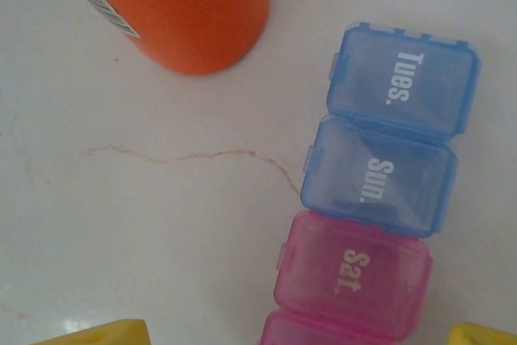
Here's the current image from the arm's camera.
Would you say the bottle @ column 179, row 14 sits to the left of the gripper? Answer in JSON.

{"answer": true}

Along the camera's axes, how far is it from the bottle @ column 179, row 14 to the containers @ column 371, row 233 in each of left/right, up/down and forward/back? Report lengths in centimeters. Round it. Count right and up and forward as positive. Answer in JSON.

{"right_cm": 5, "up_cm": -6, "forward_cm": 0}

